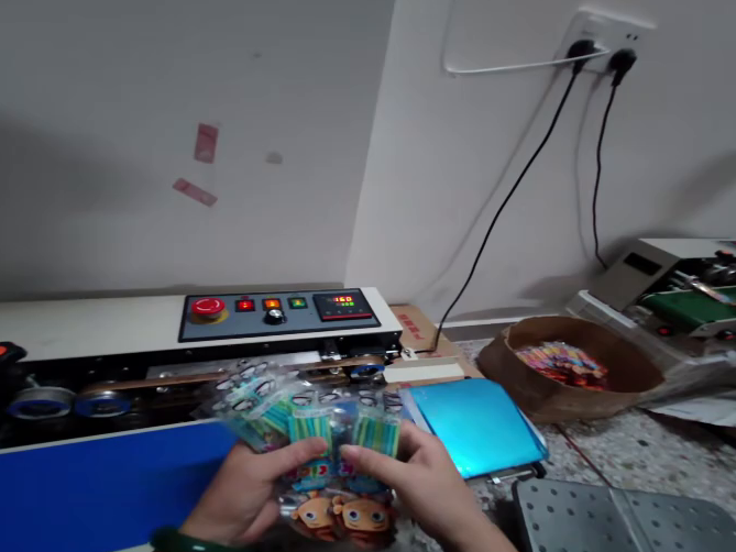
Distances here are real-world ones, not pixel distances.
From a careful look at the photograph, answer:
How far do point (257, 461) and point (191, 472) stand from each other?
0.153 m

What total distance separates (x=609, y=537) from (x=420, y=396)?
0.569 meters

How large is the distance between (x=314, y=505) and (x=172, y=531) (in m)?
0.098

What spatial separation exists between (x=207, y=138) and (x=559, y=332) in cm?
115.7

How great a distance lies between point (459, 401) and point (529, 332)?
774 mm

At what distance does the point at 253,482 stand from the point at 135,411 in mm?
247

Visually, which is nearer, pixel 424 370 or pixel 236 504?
pixel 236 504

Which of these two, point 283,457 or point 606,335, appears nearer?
point 283,457

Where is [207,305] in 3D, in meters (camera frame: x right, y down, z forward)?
(-0.201, 0.051, 0.428)

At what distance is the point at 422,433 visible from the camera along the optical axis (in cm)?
26.5

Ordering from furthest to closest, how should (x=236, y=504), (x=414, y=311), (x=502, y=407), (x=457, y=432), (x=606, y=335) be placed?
1. (x=606, y=335)
2. (x=414, y=311)
3. (x=502, y=407)
4. (x=457, y=432)
5. (x=236, y=504)

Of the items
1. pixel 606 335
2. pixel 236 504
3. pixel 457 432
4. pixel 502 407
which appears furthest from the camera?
pixel 606 335

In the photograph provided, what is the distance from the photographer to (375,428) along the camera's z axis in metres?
0.257

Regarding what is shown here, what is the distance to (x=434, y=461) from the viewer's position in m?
0.243

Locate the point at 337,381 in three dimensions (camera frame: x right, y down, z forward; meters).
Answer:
(-0.040, 0.186, 0.439)

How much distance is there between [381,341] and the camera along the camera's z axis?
0.489 m

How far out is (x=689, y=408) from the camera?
1015mm

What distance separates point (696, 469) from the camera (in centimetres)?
87.8

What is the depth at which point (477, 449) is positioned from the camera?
1.291ft

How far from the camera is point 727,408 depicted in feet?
3.212

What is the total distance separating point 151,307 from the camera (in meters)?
0.440

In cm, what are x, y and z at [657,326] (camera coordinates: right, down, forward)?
(83.6, 20.0, 99.9)
